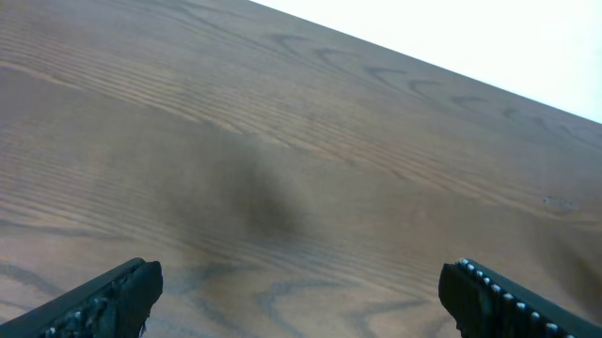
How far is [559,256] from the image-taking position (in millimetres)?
490

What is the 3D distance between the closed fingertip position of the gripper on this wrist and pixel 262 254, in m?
0.279

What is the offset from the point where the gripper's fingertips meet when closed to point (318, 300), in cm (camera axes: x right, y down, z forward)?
(1.8, 11.8, 25.6)

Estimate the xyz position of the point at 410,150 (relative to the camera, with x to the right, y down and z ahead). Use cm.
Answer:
(18.4, -3.2, 52.6)

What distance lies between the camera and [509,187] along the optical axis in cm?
54.7

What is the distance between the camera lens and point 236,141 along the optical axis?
0.436 metres

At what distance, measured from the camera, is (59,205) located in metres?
0.328

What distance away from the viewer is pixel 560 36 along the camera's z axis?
0.617 metres

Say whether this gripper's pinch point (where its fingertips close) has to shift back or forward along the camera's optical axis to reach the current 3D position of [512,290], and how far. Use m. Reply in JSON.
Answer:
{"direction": "back", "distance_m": 0.025}

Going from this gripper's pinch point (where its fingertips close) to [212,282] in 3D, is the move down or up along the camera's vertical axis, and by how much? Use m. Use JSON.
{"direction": "down", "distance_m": 0.089}

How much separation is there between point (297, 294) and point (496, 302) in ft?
0.995

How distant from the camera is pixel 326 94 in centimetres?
54.2

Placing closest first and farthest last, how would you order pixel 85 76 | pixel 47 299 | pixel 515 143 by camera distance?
pixel 47 299 < pixel 85 76 < pixel 515 143

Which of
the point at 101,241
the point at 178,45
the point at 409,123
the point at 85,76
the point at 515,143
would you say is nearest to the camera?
the point at 101,241

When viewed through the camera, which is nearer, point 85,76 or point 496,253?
point 85,76

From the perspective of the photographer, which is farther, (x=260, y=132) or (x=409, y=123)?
(x=409, y=123)

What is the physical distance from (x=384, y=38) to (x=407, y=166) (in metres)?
0.323

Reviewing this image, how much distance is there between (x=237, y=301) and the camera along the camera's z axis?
32.7 cm

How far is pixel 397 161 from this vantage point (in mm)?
502

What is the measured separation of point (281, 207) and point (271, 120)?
0.146 metres

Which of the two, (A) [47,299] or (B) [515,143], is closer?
(A) [47,299]

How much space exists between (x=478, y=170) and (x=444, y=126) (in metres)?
0.104

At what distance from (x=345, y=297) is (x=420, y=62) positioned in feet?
1.817

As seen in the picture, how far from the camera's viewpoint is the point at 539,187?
1.874ft

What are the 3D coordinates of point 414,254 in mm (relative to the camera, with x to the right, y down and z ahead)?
(152, 118, 419)

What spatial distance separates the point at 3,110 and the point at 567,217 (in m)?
0.875

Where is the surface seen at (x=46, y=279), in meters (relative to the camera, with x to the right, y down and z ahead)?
(-0.247, 0.106, 0.291)
